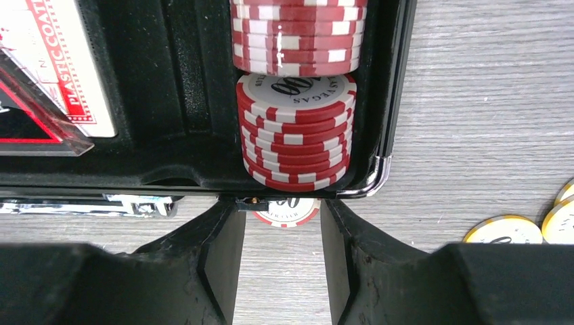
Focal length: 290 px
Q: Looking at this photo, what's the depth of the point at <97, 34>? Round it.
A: Around 10 centimetres
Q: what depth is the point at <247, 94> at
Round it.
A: Around 9 centimetres
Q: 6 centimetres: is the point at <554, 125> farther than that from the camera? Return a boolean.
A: True
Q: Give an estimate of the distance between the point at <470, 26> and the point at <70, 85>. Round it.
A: Around 15 centimetres
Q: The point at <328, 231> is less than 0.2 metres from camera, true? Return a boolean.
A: True
